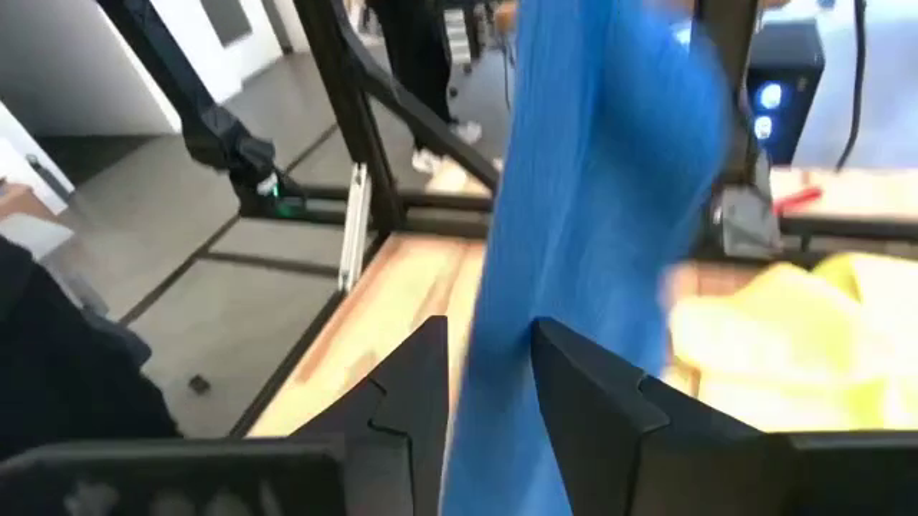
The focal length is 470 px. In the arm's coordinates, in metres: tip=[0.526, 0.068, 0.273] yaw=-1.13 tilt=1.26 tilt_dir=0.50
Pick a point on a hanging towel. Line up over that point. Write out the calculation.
Hanging towel: pixel (574, 172)
Where the gripper would land: (502, 336)
Gap right in the image: about 0.019 m
Gap up in the image: about 0.011 m
Image right, in the arm's axes = (cos(yaw), sin(yaw)) = (cos(-1.13), sin(-1.13)) = (0.427, -0.904)
Image up, in the arm's axes = (-sin(yaw), cos(yaw)) = (0.904, 0.427)
Move = gap right * image right + gap up * image up = 0.019 * (0.427, -0.904) + 0.011 * (0.904, 0.427) = (0.018, -0.012) m
Target = tip + move = (0.526, 0.068) + (0.018, -0.012) = (0.544, 0.056) m
Length of the move = sqrt(0.018^2 + (-0.012)^2) = 0.022 m
Lined up before the move (within 0.02 m)? 0.022 >= 0.02, so no
